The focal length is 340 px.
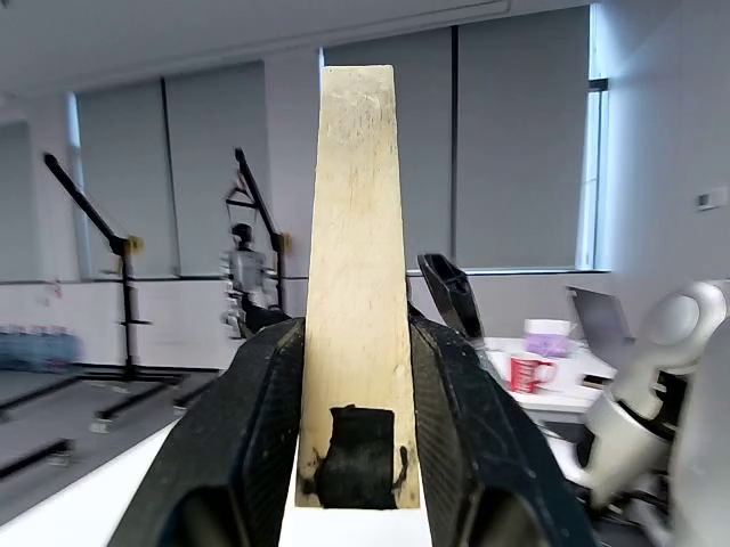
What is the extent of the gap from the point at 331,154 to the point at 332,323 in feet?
0.196

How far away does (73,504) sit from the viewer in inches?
19.16

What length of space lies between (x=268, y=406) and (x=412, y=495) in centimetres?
4.0

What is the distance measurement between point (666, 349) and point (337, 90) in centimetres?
34.2

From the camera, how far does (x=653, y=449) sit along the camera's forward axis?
0.315m

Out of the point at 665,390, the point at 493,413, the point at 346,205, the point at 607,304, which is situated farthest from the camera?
the point at 607,304

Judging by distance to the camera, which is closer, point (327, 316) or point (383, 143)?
point (327, 316)

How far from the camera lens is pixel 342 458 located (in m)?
0.079

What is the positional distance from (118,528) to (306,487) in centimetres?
3.9

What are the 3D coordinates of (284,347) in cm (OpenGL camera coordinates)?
(-1.8, -1.1, -7.7)

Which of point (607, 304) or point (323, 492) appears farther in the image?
point (607, 304)

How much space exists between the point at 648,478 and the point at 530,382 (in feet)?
1.654

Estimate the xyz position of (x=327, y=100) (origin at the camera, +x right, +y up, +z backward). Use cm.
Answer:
(-1.3, 7.1, -12.4)

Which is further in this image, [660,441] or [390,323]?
[660,441]

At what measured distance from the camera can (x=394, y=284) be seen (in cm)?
9.6

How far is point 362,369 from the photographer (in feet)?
0.282

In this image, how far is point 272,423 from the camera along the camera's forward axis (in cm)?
6.2

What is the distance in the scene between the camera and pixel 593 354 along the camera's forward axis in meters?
1.052

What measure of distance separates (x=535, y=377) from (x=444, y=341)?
2.837 feet

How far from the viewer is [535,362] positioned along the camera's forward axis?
83.6 cm

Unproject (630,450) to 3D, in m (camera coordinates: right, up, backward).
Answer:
(0.251, -0.144, -0.327)

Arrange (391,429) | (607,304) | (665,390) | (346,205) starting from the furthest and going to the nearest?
(607,304) > (665,390) > (346,205) > (391,429)

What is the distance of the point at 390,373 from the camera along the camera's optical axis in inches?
3.39
